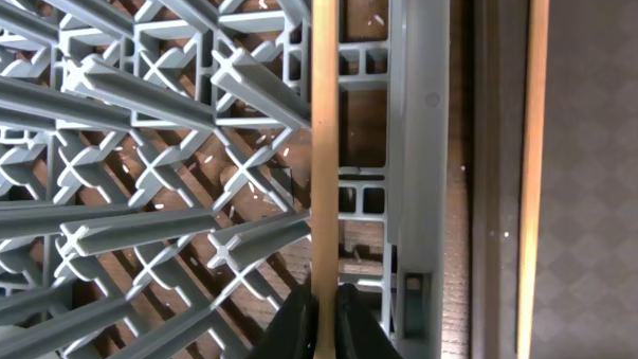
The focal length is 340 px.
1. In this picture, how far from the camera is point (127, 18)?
Around 18.9 centimetres.
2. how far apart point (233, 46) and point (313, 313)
Around 14.5 centimetres.
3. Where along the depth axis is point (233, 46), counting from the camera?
Around 17.8 centimetres.
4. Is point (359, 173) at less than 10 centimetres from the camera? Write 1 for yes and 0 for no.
0
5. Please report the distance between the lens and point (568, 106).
Around 15.6 centimetres.
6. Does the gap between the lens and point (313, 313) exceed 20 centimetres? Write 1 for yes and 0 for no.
0
